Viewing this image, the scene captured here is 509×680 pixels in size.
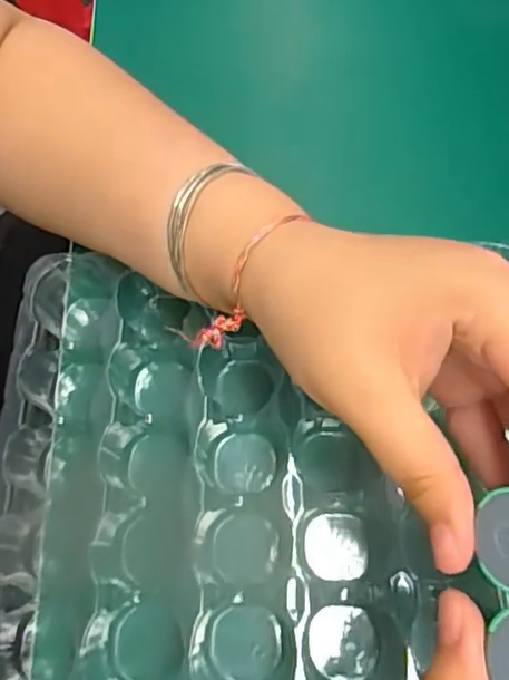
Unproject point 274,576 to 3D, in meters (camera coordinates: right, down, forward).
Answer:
(0.008, 0.098, 0.302)

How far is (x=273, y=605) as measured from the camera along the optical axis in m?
0.298

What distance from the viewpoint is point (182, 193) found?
10.19 inches

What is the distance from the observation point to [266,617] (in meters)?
0.298

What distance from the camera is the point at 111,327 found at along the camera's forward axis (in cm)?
30.5

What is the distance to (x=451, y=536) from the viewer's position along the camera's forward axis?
0.640 feet

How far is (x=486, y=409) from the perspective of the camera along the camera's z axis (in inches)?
9.14

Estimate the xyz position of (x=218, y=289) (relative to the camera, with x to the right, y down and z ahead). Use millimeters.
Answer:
(-15, -24, 265)

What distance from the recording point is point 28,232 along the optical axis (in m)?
0.479

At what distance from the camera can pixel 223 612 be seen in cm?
29.4

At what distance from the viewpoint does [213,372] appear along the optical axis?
1.082 feet
